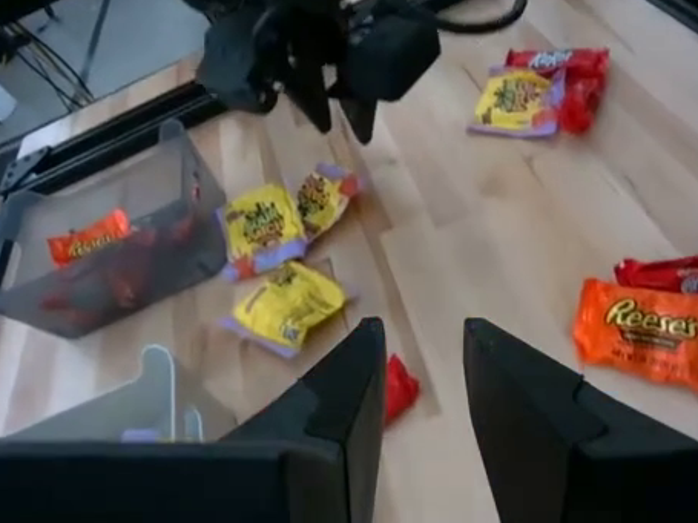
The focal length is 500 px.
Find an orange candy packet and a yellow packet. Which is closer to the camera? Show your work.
Orange candy packet: at (668, 336), depth: about 26.8 cm
Yellow packet: at (258, 217), depth: about 43.3 cm
Compare the depths: 26.8 < 43.3
Closer to the camera: orange candy packet
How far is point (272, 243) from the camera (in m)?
0.418
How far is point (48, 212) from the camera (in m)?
0.504
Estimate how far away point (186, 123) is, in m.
0.590
